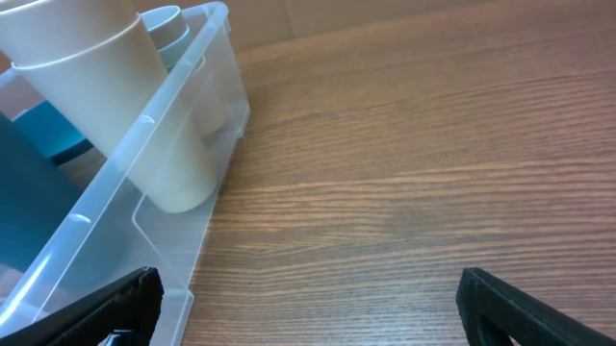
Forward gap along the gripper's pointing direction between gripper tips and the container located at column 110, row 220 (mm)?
The container located at column 110, row 220: 72 millimeters.
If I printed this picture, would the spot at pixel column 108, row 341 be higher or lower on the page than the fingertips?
In the picture, the spot at pixel column 108, row 341 appears lower than the fingertips.
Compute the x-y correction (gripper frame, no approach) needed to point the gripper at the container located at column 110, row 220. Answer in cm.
The gripper should go 10.8 centimeters left and 2.5 centimeters down.
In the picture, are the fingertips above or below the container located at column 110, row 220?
In the picture, the fingertips are below the container located at column 110, row 220.
